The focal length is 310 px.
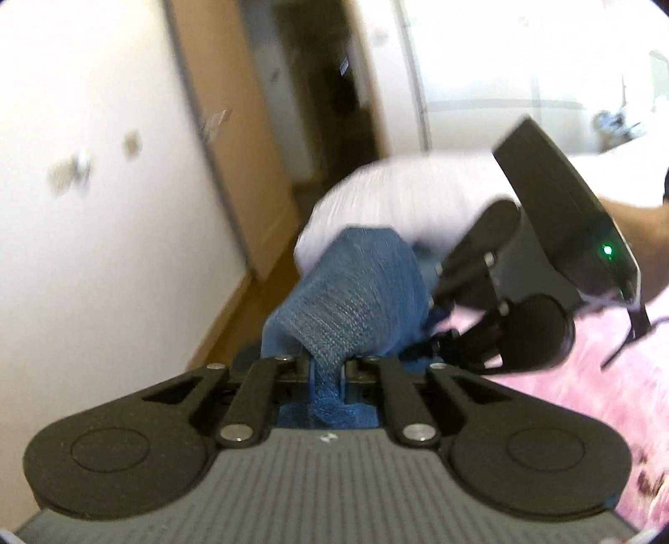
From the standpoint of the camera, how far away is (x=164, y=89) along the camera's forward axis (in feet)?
2.225

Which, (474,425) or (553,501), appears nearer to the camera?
(553,501)

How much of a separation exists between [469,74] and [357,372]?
5.898 feet

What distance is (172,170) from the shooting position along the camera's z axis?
2.471 ft

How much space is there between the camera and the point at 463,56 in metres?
1.233

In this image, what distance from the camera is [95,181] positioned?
1.686 feet

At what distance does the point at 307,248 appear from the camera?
0.626m

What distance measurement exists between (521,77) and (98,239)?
204.7cm

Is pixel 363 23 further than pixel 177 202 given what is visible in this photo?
Yes

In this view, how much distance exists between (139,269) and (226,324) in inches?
15.71

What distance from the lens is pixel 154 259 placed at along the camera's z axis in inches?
27.98

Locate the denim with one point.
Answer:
[356,293]

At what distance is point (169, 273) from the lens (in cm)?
76.3

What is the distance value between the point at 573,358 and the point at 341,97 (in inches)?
66.75

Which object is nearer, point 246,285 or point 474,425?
point 474,425

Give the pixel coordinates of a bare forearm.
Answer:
[639,221]

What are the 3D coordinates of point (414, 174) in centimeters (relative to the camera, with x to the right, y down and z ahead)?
(18.4, -24.7, 68.5)

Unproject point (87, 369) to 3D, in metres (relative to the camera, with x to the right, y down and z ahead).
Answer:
(-0.531, 0.190, 0.492)

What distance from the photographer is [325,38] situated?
4.433 ft
